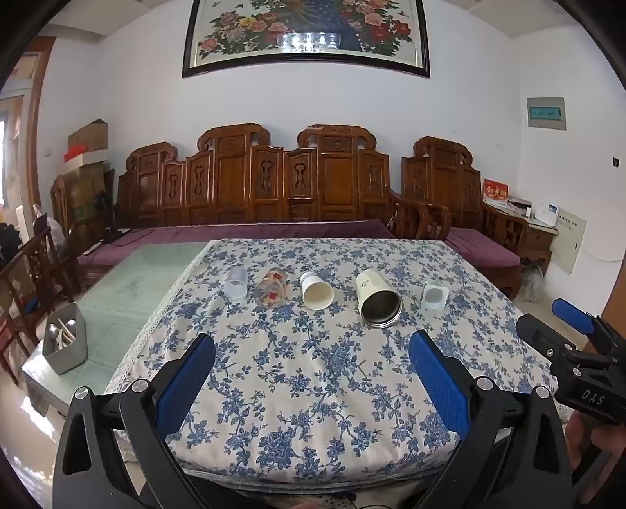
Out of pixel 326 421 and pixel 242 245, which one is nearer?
pixel 326 421

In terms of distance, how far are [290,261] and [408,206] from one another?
2.492ft

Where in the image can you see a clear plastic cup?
(236, 283)

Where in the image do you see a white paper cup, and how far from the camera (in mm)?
[316,292], 532 mm

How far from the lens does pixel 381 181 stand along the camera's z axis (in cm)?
150.6

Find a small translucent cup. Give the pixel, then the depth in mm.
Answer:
[434, 296], 527 mm

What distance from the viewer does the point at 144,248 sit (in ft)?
2.884

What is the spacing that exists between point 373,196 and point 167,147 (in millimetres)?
1556

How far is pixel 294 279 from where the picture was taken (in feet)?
2.188

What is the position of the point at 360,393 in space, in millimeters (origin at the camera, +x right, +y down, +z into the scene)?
(78, 204, 343)

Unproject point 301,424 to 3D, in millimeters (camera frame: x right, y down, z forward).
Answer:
(-16, 228, 293)

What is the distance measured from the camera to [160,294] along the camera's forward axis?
0.577m

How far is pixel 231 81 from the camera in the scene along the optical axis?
1261 mm

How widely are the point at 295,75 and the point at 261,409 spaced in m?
1.806

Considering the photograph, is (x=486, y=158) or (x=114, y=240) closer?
(x=114, y=240)

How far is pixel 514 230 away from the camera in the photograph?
3.824 feet

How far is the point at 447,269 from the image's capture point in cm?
72.8

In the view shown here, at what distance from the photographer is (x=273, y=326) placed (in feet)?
1.600

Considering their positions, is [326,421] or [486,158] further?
[486,158]

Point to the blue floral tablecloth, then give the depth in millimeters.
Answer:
(313, 372), 383 millimeters

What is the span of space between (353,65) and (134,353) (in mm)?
1930
